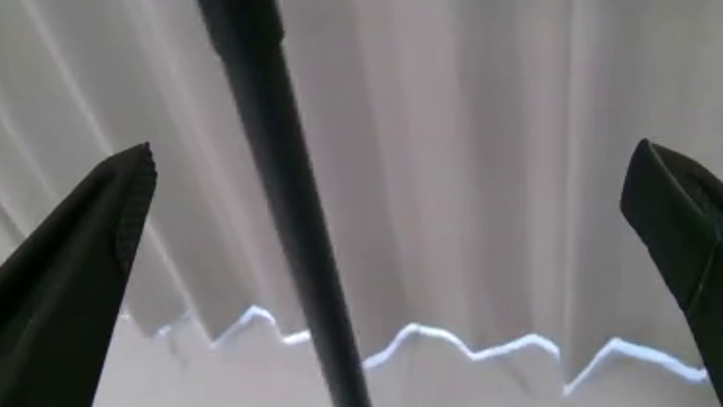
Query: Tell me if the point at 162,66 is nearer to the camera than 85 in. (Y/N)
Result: Y
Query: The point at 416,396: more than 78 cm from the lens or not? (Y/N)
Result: Y
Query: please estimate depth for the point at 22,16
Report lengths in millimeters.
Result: 950 mm
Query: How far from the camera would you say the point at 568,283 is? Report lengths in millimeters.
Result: 1130 mm
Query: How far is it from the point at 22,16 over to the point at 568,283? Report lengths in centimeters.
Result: 101.6 cm
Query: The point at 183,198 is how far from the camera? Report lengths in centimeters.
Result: 119.1 cm
